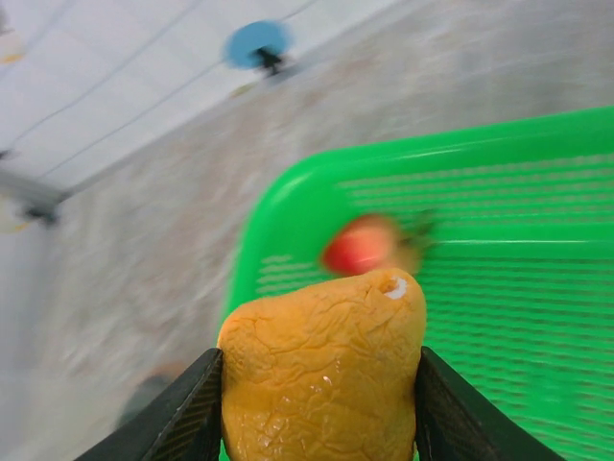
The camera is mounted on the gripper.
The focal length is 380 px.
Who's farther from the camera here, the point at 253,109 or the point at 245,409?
The point at 253,109
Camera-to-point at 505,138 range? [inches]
7.1 inches
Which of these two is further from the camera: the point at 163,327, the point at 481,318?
The point at 163,327
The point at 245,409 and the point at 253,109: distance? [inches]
17.3 inches
